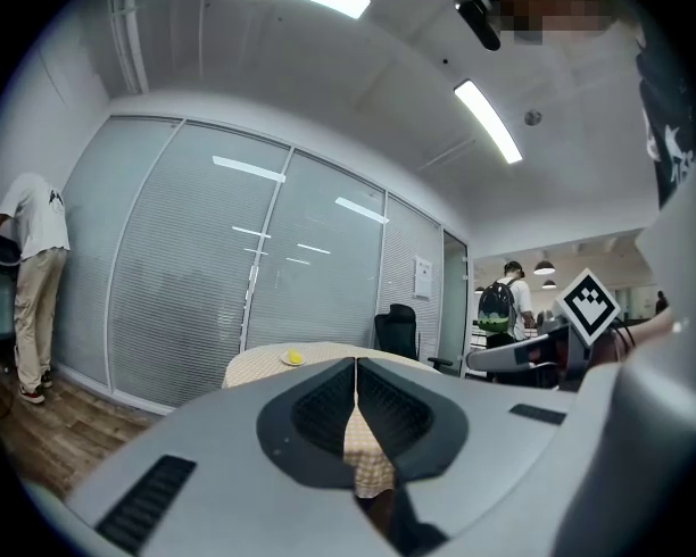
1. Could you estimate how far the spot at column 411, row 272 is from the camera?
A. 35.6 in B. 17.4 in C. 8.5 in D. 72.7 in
D. 72.7 in
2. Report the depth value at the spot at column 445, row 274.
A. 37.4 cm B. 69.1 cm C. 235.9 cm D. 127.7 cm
C. 235.9 cm
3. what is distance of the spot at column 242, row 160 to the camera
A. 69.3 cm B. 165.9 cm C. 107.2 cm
C. 107.2 cm
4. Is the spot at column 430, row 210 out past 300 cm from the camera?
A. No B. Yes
A. No
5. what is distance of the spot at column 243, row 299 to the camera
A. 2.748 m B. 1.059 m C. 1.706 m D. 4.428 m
B. 1.059 m
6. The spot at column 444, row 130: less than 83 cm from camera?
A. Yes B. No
B. No
